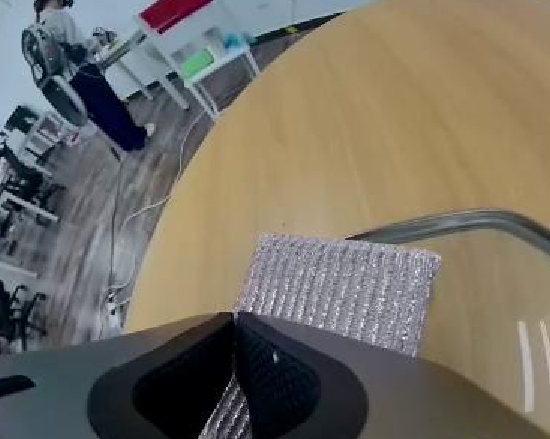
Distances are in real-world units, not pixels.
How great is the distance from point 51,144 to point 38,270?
293.7cm

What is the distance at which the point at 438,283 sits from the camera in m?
0.114

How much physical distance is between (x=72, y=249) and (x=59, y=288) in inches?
14.66

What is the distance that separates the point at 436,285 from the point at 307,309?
7.3cm

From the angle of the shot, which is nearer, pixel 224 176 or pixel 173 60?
pixel 224 176

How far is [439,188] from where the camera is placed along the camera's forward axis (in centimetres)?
13.6

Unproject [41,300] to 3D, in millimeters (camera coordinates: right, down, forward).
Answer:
(-2202, 842, 1437)

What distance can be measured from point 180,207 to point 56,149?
17.583 feet

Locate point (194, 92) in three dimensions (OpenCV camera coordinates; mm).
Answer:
(-399, -658, 1010)

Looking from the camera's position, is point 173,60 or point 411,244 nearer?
point 411,244

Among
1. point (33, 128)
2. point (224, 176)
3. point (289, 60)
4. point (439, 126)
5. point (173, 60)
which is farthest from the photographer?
point (33, 128)

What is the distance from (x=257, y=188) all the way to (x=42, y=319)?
253.3cm

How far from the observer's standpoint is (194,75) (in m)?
0.990

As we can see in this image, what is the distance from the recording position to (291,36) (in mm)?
1645

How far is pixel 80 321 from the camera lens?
1.165 meters

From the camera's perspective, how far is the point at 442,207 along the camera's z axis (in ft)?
0.429

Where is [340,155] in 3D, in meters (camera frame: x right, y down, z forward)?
(0.051, -0.049, 0.170)

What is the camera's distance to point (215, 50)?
38.34 inches

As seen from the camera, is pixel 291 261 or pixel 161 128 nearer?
pixel 291 261

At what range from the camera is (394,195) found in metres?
0.144

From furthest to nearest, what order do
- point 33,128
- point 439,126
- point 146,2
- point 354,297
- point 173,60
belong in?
point 33,128, point 146,2, point 173,60, point 439,126, point 354,297

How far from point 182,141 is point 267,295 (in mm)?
1672

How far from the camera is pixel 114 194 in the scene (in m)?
1.582
